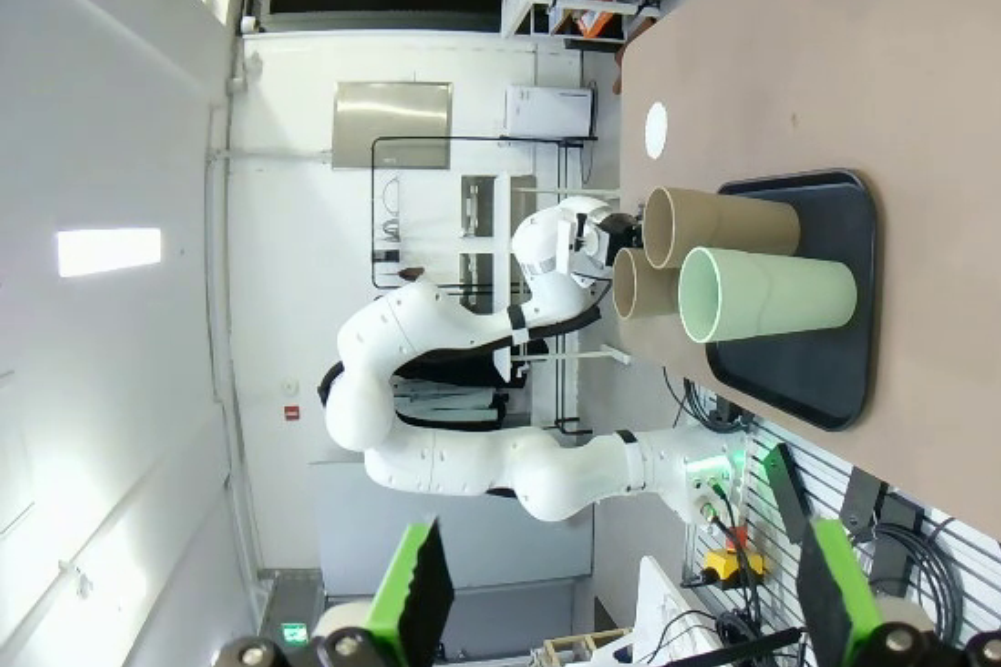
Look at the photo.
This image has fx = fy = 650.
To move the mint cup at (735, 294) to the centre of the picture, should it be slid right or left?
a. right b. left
b. left
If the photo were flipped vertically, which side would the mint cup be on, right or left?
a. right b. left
a. right
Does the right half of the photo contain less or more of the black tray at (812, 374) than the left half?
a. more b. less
a. more
